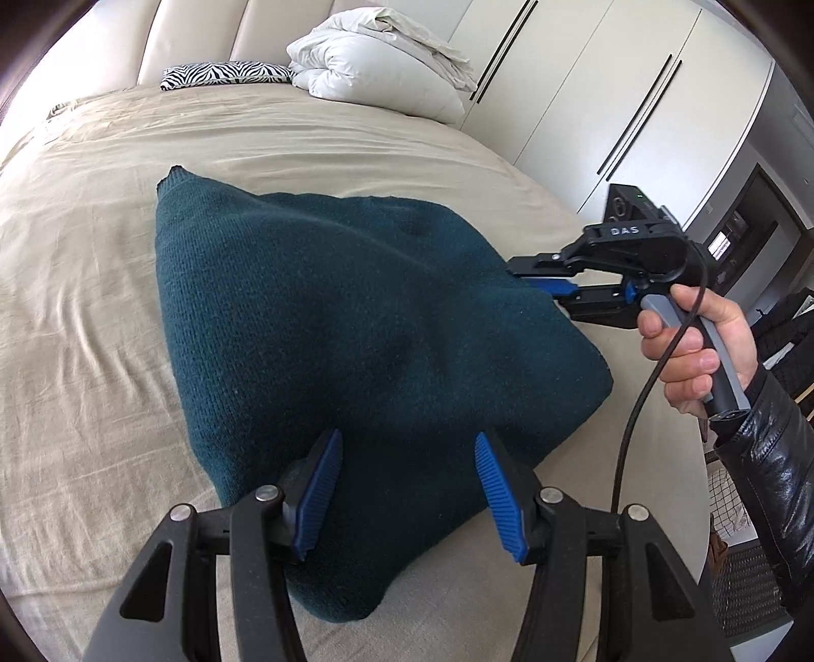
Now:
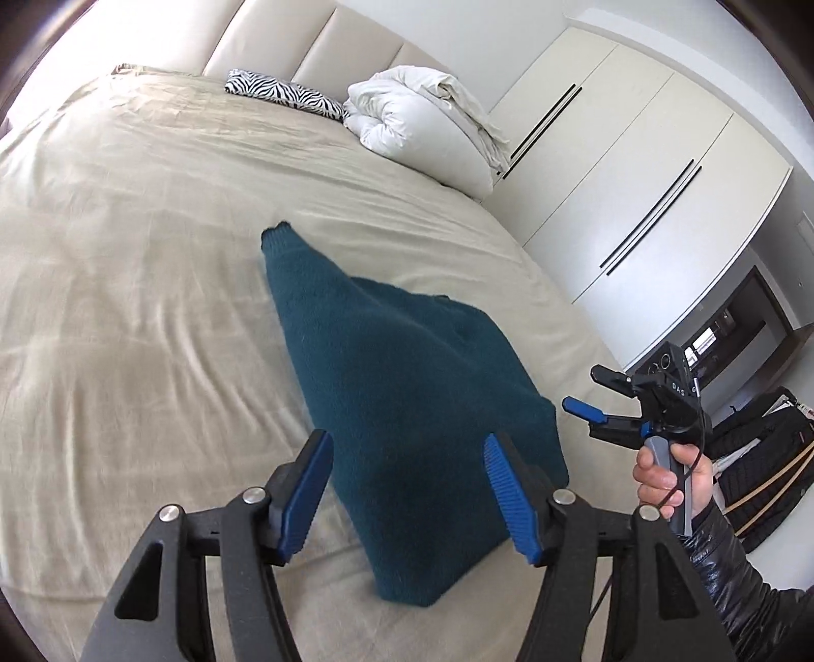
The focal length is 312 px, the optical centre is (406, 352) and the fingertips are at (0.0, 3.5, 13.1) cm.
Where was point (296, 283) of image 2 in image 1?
[169, 215]
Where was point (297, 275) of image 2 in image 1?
[173, 207]
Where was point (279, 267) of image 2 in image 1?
[159, 209]
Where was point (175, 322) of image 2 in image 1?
[71, 305]
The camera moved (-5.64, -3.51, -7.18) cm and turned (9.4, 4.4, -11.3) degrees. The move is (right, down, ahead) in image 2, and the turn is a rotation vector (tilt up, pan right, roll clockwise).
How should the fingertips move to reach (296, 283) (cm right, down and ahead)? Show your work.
In image 1: (169, 215)
Lens distortion: too large to triangulate
Depth by eye ≈ 22.4 cm
Right of the camera ≈ -8.4 cm
Down from the camera ≈ -5.2 cm
Offset = (right, down, depth) - fingertips = (-8.4, -5.2, 22.4) - (0.0, 3.5, 13.1) = (-8.4, -8.7, 9.3) cm
Between the fingers? no
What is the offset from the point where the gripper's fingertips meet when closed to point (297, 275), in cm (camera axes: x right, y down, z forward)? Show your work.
In image 1: (173, 207)
Lens distortion: too large to triangulate
Depth by eye ≈ 22.8 cm
Right of the camera ≈ -8.5 cm
Down from the camera ≈ -6.0 cm
Offset = (right, down, depth) - fingertips = (-8.5, -6.0, 22.8) - (0.0, 3.5, 13.1) = (-8.5, -9.5, 9.7) cm
Between the fingers? no
